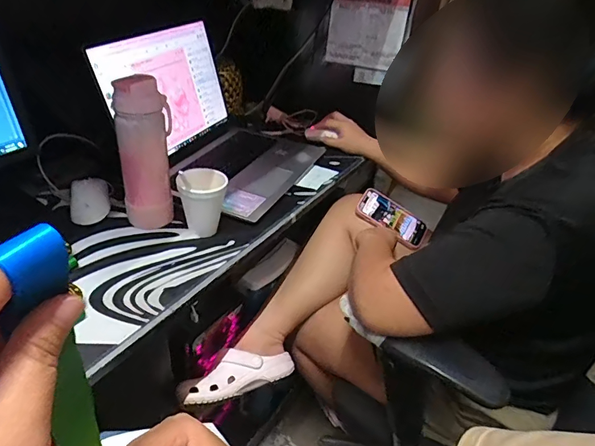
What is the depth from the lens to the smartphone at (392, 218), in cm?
87.1
